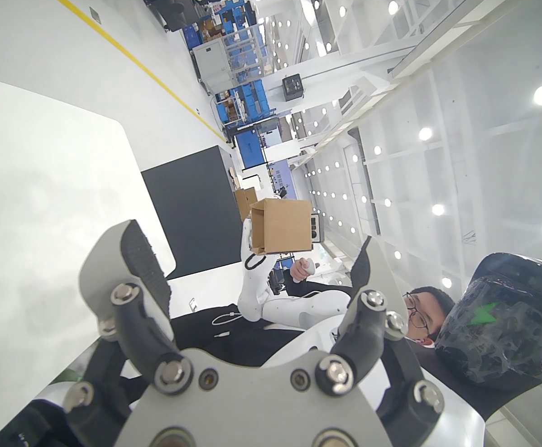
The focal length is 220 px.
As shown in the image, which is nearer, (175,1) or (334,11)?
(175,1)

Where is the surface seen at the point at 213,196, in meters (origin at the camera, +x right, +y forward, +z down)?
(-0.355, 1.334, -0.168)

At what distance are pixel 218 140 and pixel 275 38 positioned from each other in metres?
3.826

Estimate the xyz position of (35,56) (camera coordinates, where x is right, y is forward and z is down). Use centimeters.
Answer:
(-141.0, 107.4, -101.0)

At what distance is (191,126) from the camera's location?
3776mm

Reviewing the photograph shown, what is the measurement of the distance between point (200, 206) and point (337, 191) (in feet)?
22.573

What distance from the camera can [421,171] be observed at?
480.0cm

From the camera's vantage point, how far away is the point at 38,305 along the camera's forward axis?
0.351 m

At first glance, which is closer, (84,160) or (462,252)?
(84,160)

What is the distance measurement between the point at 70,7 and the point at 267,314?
8.733 feet

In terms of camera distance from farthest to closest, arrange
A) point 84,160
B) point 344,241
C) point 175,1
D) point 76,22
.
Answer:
point 344,241 → point 175,1 → point 76,22 → point 84,160

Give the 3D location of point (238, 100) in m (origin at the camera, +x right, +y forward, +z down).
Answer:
(-0.887, 5.859, -3.358)

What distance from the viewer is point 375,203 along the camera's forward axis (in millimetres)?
6599

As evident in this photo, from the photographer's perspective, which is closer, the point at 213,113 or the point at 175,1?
the point at 175,1

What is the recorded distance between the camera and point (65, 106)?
52.2 centimetres

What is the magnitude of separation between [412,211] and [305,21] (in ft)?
18.417

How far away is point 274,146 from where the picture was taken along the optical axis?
659.0 cm

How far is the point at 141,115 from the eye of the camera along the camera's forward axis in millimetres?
2215

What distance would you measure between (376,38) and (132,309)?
6632 mm

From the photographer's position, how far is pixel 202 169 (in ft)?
4.284

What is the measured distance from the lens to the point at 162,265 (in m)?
0.778

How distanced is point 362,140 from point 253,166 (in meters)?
3.235

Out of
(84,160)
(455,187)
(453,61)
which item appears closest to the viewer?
(84,160)
